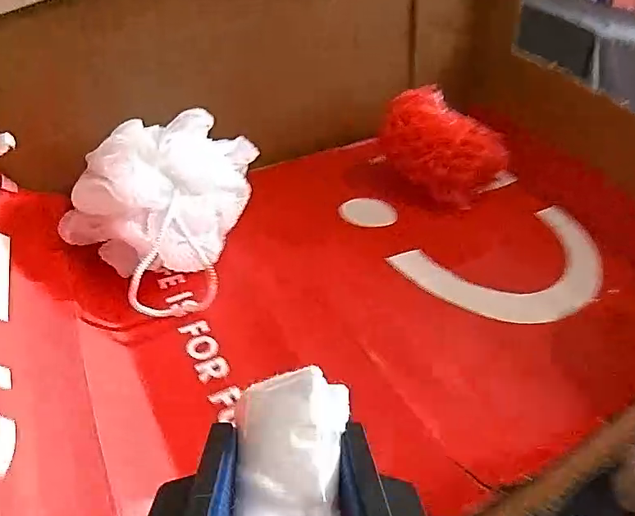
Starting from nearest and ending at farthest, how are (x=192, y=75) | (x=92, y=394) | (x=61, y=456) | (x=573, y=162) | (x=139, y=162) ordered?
1. (x=61, y=456)
2. (x=92, y=394)
3. (x=139, y=162)
4. (x=192, y=75)
5. (x=573, y=162)

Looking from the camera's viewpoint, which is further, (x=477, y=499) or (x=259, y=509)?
(x=477, y=499)

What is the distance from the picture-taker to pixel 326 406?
0.109 meters

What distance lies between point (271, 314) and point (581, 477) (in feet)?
0.483

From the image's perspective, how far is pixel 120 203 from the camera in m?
0.215

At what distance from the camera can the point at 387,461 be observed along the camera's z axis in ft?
0.553

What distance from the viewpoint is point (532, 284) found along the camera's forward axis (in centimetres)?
24.8

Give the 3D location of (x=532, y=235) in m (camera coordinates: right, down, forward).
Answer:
(0.127, -0.015, 0.283)

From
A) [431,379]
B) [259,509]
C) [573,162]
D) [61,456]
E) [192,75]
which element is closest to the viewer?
[259,509]

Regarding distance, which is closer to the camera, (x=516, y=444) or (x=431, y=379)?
(x=516, y=444)

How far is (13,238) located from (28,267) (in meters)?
0.021

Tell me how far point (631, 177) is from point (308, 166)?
8.35 inches

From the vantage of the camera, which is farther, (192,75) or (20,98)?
(192,75)

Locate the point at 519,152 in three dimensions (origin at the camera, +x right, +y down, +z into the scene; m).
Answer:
(0.147, -0.078, 0.343)

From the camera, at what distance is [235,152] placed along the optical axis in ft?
0.855

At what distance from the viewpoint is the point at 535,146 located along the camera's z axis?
0.336m

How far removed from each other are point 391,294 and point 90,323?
138 millimetres

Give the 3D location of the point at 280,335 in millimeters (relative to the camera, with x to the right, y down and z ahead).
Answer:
(-16, 34, 217)

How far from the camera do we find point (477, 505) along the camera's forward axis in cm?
14.2

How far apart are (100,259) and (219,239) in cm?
6.3

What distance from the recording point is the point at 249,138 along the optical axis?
0.314 m

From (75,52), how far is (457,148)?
0.216m

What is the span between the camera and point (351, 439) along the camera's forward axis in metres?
0.106
